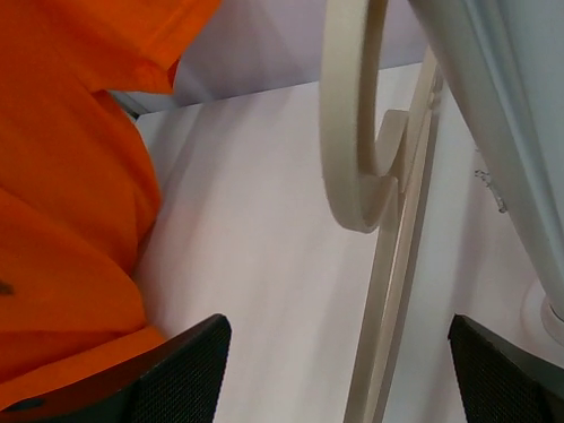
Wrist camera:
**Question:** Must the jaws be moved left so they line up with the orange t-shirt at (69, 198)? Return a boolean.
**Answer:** true

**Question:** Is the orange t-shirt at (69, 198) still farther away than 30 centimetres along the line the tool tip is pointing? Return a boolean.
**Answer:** false

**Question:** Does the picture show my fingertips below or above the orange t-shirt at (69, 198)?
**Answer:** below

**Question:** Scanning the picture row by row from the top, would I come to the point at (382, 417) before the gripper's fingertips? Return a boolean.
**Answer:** false

